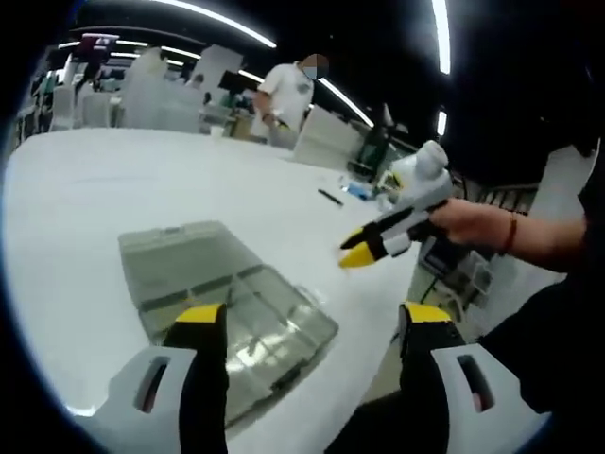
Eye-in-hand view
> I'd like to know the distance between the spot at pixel 406,123 and the spot at pixel 258,284. (in millimetres) Roughly is fine. Spell it out.
Five thousand five hundred forty-eight millimetres.
> Now find how far the spot at pixel 165,136 is from the spot at pixel 369,189. (in millimetres) Roughly is fine. Spell it out.
One thousand one hundred sixty millimetres.
> Identify whichever of the spot at pixel 324,222 and the spot at pixel 406,123 lies farther from the camera.
The spot at pixel 406,123.
> Say the depth of the spot at pixel 369,189. (in millimetres) Roughly is fine. Spell it out.
One thousand two hundred four millimetres.
> Distance, the spot at pixel 324,222 to the spot at pixel 219,122 in millimetres? Roughly is fine. Spell it out.
Two thousand seven hundred twelve millimetres.
> Need depth of the spot at pixel 219,122 from the camera. (in millimetres) Roughly is fine. Spell it out.
Two thousand four hundred thirty-one millimetres.
> Which is more close to camera, the spot at pixel 302,391 or the spot at pixel 165,136?
The spot at pixel 302,391.
> The spot at pixel 258,284 — depth in millimetres? Roughly is fine. Spell it out.
Two hundred thirty-seven millimetres.
